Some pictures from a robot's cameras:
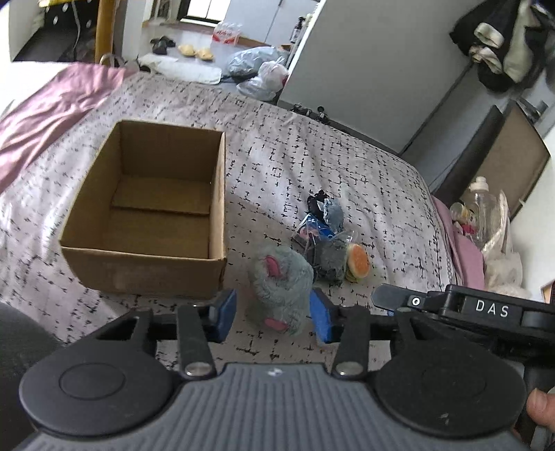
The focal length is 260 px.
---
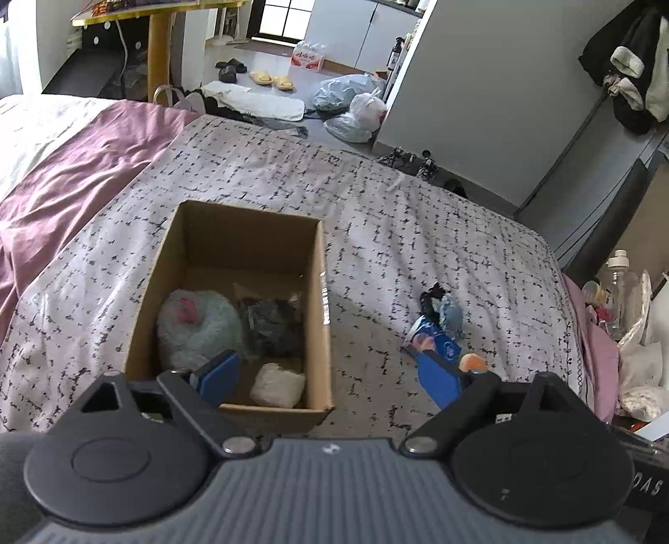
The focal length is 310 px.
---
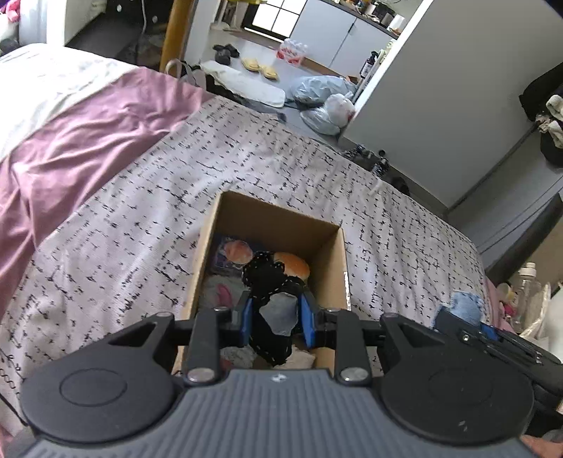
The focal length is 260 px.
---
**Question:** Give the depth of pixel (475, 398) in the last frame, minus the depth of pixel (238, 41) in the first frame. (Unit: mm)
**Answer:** -1990

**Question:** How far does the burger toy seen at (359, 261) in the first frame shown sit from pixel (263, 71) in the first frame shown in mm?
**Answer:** 1435

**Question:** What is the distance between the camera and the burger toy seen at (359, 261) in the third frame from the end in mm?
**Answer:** 366

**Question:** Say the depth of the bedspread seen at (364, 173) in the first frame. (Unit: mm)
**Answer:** 550

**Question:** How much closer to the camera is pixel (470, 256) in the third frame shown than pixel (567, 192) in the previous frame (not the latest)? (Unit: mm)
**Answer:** 558

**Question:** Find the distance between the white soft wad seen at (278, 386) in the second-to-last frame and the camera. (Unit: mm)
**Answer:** 264

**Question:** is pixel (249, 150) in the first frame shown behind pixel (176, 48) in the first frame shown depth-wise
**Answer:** no

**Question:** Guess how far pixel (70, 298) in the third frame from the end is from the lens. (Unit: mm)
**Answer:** 214

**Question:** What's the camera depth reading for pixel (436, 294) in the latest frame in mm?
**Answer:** 463

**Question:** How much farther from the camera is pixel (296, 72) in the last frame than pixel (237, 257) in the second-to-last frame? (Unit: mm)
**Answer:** 1629

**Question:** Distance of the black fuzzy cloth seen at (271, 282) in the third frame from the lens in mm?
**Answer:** 143

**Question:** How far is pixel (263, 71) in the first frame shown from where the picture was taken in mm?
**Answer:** 1358

